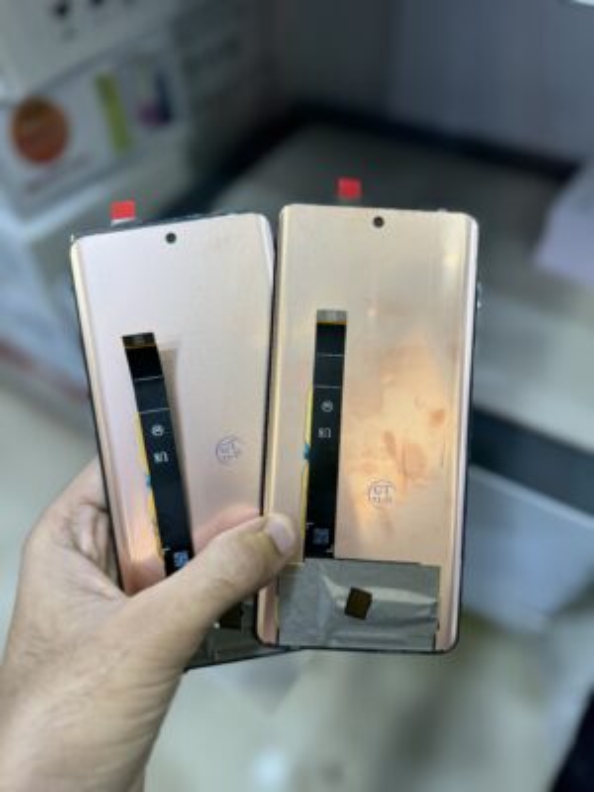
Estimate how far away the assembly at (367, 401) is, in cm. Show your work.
Opposite edges: (379, 209), (356, 650)
True span ~ 15.9 cm
Span in the image = sqrt((379 - 356)**2 + (650 - 209)**2) = 442 px
Focal length ~ 550 px
Distance from the camera = focal length * true span / span in the image = 550 * 15.9 / 442 = 19.8 cm
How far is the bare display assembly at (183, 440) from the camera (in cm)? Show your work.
Opposite edges: (194, 219), (194, 666)
True span ~ 16.2 cm
Span in the image = 666 - 219 = 447 px
Distance from the camera = focal length * true span / span in the image = 550 * 16.2 / 447 = 19.9 cm
